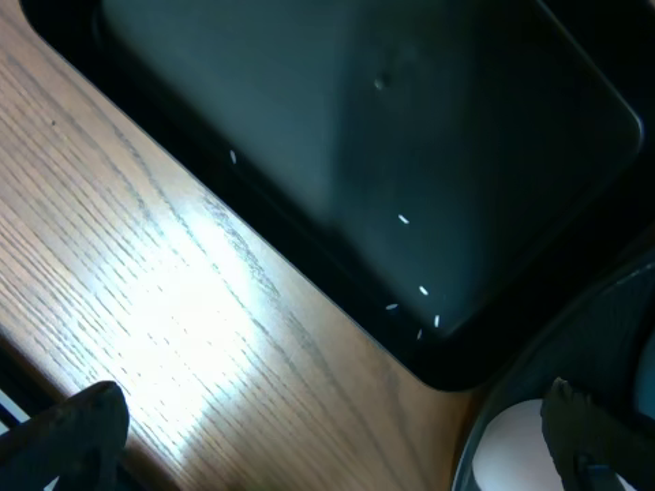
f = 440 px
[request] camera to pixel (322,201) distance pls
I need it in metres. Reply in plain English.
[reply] The distance between the lens and pixel (322,201) is 0.234 metres.
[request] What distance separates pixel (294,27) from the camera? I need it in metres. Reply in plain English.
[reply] The estimated depth of pixel (294,27) from the camera is 0.218 metres.
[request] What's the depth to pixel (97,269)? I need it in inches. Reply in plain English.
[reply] The z-distance from the camera to pixel (97,269) is 9.5 inches.
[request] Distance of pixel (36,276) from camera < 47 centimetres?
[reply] Yes.
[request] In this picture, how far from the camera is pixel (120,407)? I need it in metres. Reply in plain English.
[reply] Measured from the camera, pixel (120,407) is 0.096 metres away.
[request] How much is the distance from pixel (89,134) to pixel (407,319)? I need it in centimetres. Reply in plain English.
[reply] The distance of pixel (89,134) from pixel (407,319) is about 19.4 centimetres.
